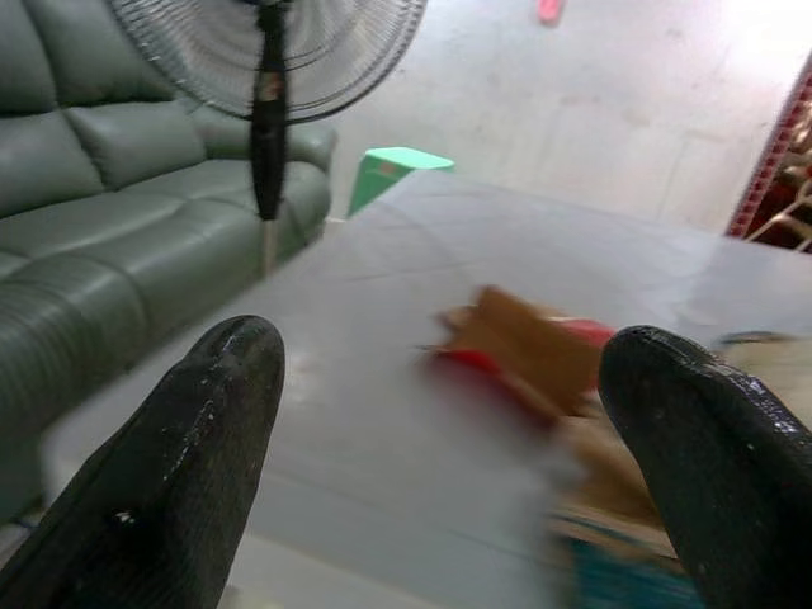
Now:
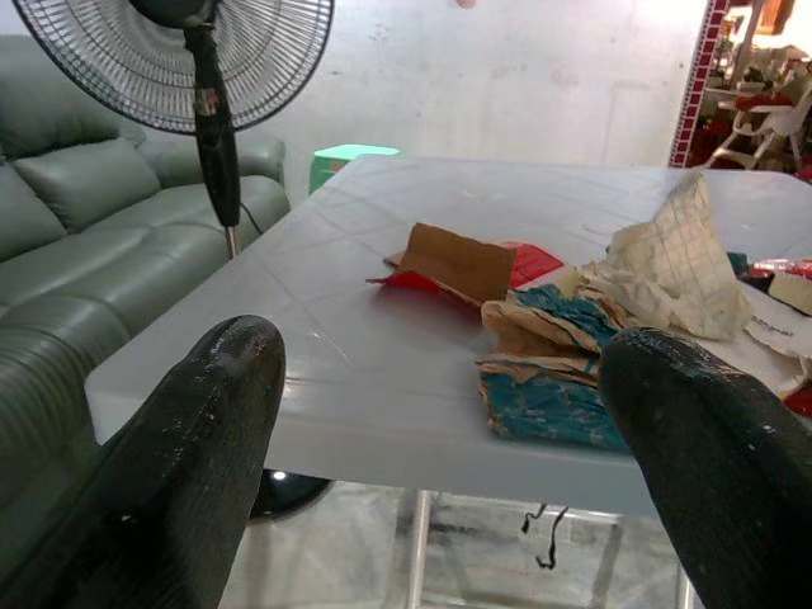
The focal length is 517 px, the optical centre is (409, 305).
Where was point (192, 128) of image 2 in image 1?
[247, 112]
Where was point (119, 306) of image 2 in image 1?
[140, 279]
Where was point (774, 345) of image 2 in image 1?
out of view
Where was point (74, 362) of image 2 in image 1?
[82, 333]
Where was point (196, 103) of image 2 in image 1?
[257, 86]
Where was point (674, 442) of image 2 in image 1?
on the gripper
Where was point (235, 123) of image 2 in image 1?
[294, 115]
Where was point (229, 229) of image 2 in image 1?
[265, 222]
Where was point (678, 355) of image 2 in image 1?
on the gripper
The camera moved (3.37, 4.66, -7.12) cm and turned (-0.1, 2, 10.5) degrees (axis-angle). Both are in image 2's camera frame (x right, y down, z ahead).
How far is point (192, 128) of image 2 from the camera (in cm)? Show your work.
Match in image 1: (247, 112)
Lens distortion: small
Without the rotation = (247, 112) rotated by (0.1, -2, -10.5) degrees = (194, 143)
Parallax in y = 143 - 128 = 15 px
Pixels from centre = 143 - 305 = -162 px
Depth = (focal length * move down - pixels from centre * move ahead) / parallax = (517 * 4.66 - (-162) * (-7.12)) / 15 = (2409.22 - 1153.44) / 15 = 1255.78 / 15 = 83.7 cm
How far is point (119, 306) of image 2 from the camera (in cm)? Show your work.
Match in image 1: (140, 279)
Lens distortion: small
Without the rotation = (140, 279) rotated by (0.1, -2, -10.5) degrees = (116, 330)
Parallax in y = 330 - 306 = 24 px
Pixels from centre = 330 - 305 = 25 px
Depth = (focal length * move down - pixels from centre * move ahead) / parallax = (517 * 4.66 - 25 * (-7.12)) / 24 = (2409.22 - (-178)) / 24 = 2587.22 / 24 = 107.8 cm
